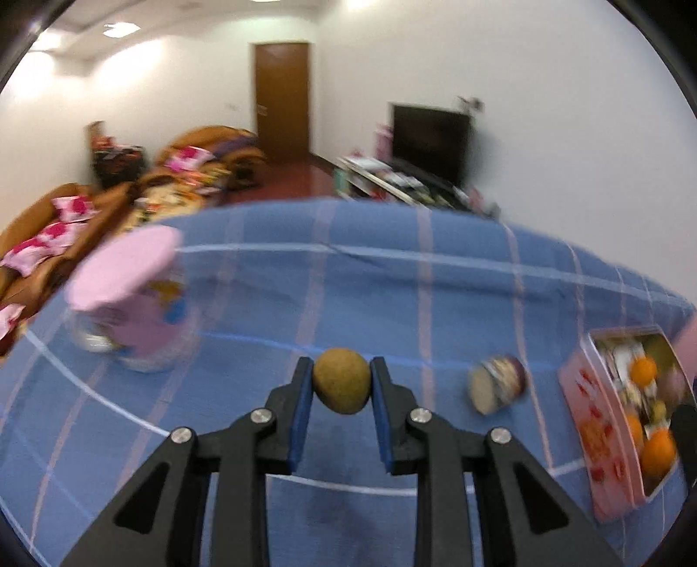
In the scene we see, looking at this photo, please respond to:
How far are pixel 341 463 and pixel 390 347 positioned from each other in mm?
94

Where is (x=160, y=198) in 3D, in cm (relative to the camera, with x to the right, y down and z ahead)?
(-125.0, -69.6, 145.3)

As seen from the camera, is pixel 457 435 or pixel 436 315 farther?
pixel 436 315

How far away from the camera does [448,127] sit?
119.3 cm

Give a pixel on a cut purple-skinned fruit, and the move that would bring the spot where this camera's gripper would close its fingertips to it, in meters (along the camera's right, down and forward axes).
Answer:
[498,384], offset (0.099, 0.019, 0.011)

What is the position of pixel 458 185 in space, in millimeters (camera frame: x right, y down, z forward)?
(660, -634, 1304)

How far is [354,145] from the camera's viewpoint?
263.5 centimetres

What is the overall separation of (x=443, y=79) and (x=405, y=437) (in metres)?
1.96

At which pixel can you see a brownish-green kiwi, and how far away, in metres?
[342,380], 0.103 metres

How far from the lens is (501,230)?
0.738 feet

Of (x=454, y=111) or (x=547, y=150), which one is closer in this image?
(x=547, y=150)

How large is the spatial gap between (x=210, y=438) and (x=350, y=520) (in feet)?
0.31

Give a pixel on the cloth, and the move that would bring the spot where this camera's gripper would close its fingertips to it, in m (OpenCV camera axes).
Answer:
(392, 284), offset (0.044, -0.047, 0.092)

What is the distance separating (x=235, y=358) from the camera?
0.610 ft

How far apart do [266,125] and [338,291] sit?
4.12 metres

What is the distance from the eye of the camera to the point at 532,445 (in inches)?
5.03

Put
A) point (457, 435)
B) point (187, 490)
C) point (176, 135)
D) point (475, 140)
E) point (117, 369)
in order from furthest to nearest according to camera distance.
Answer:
1. point (176, 135)
2. point (475, 140)
3. point (117, 369)
4. point (457, 435)
5. point (187, 490)

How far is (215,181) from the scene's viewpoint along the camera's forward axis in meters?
1.65

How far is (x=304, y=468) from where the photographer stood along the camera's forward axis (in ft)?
0.42

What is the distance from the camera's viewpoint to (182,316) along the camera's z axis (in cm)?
17.6
